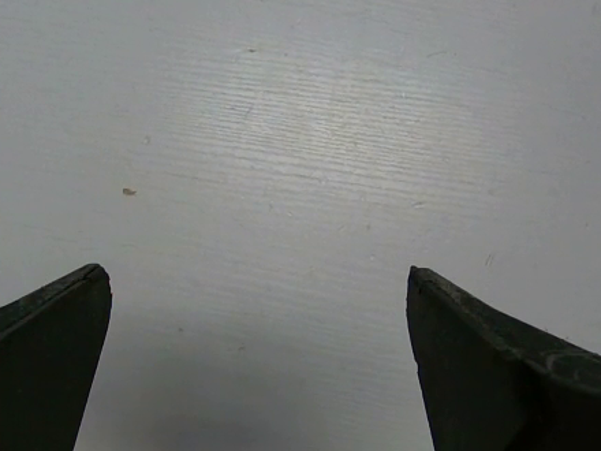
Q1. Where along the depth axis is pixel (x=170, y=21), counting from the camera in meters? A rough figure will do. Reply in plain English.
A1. About 0.29 m from the camera.

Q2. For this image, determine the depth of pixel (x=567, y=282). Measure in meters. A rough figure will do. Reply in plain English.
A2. Depth: 0.30 m.

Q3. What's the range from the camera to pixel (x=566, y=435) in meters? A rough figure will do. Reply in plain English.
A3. It's 0.07 m away.

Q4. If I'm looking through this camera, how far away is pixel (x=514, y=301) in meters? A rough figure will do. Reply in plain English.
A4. 0.30 m from the camera.

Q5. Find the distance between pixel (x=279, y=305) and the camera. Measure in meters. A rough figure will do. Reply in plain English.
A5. It's about 0.29 m away.

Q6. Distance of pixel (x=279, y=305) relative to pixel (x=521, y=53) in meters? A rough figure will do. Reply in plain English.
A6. 0.19 m or so.

